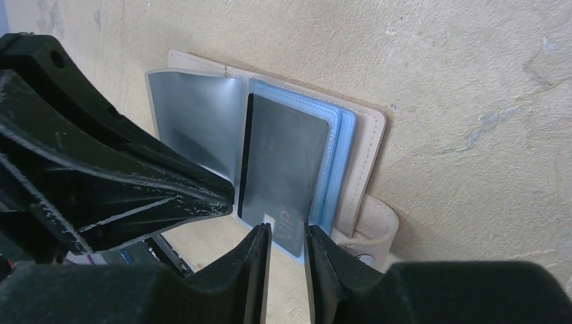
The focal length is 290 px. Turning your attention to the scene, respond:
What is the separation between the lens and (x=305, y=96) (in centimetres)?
14.9

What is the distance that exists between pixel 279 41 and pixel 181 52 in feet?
0.30

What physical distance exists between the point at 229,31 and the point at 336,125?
0.311 ft

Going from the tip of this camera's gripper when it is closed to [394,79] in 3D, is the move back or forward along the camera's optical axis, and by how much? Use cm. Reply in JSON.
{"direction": "back", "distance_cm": 2.4}

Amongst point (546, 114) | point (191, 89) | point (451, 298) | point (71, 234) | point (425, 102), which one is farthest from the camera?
point (191, 89)

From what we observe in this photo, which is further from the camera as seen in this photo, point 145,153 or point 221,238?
point 221,238

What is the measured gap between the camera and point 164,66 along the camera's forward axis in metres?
0.23

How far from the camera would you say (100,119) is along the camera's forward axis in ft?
0.46

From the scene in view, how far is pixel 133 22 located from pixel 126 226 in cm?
17.5

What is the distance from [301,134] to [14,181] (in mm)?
123

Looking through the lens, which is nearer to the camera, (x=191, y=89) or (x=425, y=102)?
(x=425, y=102)

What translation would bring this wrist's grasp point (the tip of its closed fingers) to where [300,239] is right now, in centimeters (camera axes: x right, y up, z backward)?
(0.7, -1.7, -2.4)

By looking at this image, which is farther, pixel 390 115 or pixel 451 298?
pixel 390 115

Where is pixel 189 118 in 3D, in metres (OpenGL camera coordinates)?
(-0.069, 0.032, -0.197)

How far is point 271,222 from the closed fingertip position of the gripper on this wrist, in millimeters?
37

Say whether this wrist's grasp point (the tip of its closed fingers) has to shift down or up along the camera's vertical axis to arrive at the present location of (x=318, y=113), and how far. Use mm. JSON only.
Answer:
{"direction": "up", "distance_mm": 52}

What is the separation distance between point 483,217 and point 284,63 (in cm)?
11.8

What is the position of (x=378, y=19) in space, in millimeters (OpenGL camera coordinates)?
(37, 62, -123)

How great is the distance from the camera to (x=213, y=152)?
0.20m

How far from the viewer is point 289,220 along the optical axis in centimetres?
17.3

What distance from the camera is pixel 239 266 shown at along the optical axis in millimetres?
86

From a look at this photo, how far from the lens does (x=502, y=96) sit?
103 millimetres

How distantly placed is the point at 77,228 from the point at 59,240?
0.040 feet

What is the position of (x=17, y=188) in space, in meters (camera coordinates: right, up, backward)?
(-0.111, -0.009, -0.117)

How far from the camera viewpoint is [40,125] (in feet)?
0.36

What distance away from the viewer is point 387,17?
12.0 centimetres

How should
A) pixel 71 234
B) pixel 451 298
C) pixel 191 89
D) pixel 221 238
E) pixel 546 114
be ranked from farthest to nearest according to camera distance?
pixel 221 238 → pixel 191 89 → pixel 71 234 → pixel 546 114 → pixel 451 298
